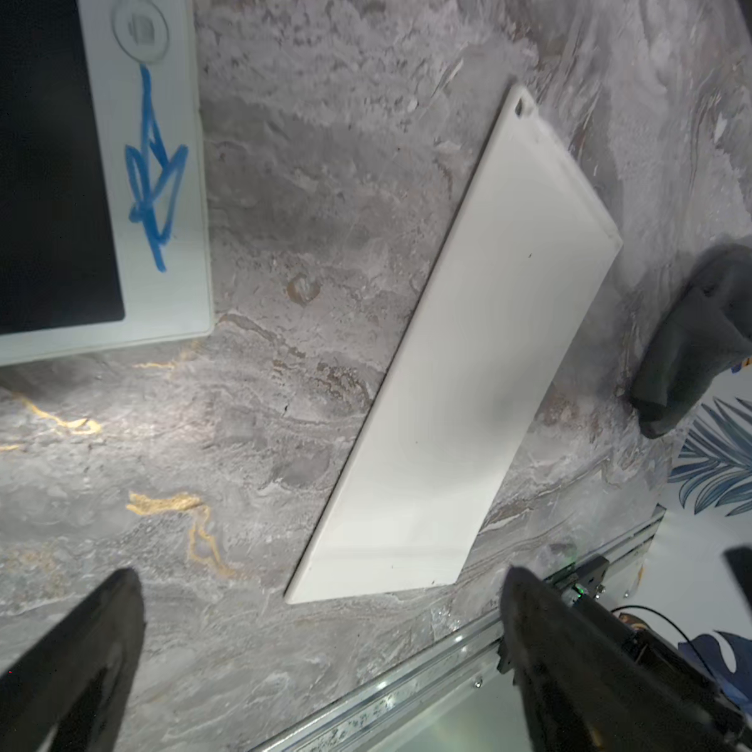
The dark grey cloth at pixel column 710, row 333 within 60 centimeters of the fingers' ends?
yes
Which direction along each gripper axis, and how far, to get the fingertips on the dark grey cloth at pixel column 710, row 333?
34.2 centimeters to the right / 6.1 centimeters down / 28.3 centimeters forward
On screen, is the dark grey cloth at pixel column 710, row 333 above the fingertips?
yes
